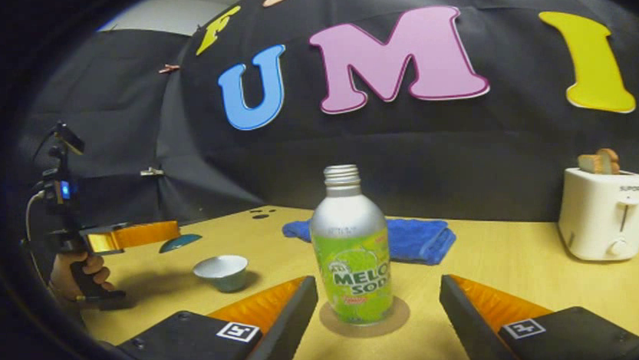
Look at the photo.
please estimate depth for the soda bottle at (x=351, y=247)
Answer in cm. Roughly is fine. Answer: about 17 centimeters
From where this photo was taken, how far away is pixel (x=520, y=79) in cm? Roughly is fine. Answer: about 30 centimeters
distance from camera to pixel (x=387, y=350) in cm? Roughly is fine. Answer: about 16 centimeters
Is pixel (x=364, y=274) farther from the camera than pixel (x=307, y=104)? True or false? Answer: false
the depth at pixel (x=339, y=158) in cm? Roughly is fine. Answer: about 59 centimeters
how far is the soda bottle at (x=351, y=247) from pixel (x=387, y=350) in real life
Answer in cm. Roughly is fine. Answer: about 12 centimeters
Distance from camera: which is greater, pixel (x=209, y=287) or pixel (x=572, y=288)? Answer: pixel (x=209, y=287)
